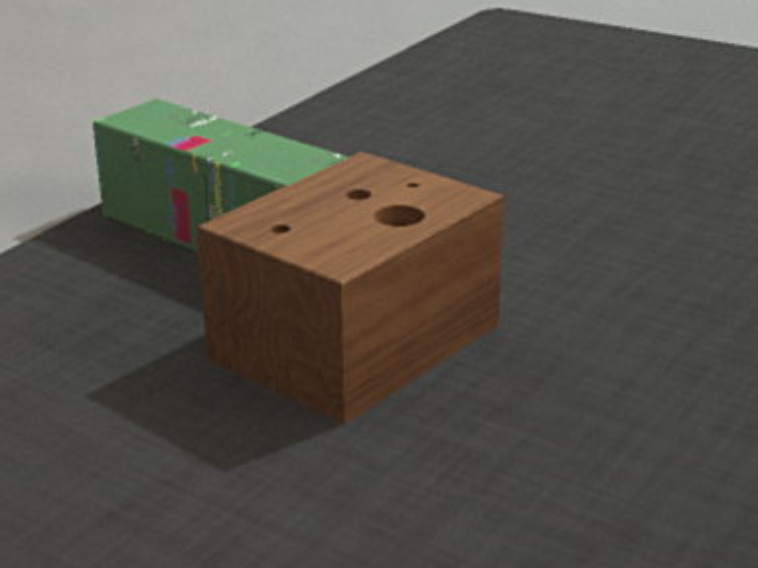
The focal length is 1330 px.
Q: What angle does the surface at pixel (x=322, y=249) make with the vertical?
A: 90 degrees
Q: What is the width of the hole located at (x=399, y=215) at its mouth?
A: 1.6 cm
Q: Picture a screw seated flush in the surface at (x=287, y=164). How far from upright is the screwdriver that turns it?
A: 0 degrees
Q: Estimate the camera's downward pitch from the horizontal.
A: 28 degrees
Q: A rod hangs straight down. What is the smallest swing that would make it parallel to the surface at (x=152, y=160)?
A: 0 degrees
